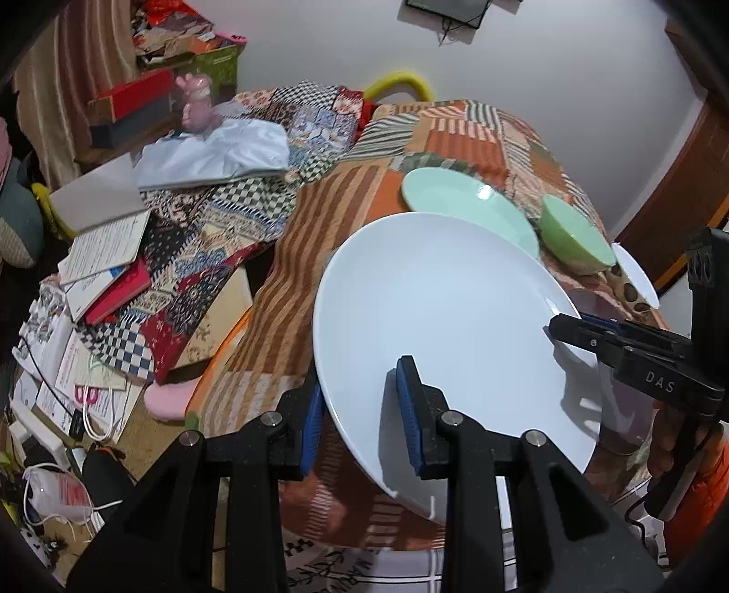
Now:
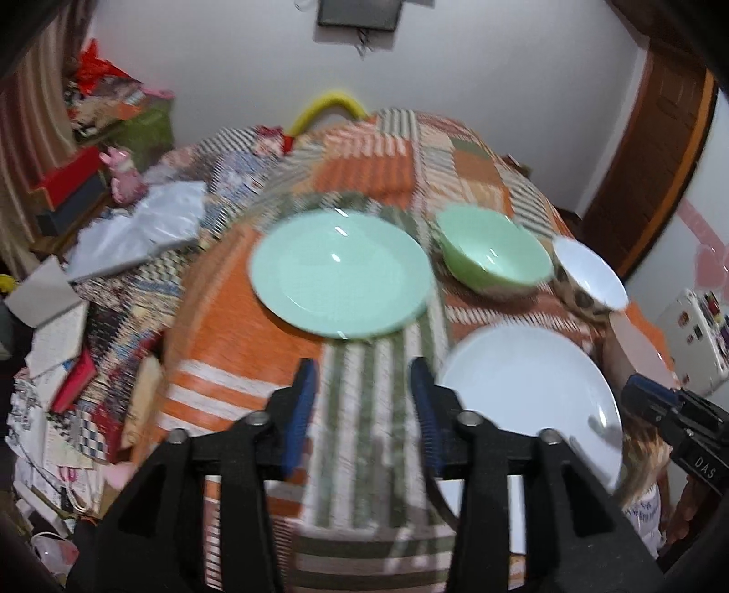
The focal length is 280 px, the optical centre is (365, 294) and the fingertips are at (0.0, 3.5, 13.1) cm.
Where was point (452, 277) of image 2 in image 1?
[545, 247]
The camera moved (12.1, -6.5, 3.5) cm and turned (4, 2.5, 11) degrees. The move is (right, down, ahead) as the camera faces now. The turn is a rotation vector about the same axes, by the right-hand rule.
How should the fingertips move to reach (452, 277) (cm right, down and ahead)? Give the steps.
Same point in image 1: (545, 247)
Lens distortion: too large to triangulate
Depth ≈ 29.9 cm
Right of the camera ≈ 9.6 cm
Down from the camera ≈ -1.9 cm
Offset = (right, down, depth) − fingertips = (9.6, -1.9, 29.9) − (0.0, 3.5, 13.1) = (9.6, -5.4, 16.8) cm
Between the fingers? no
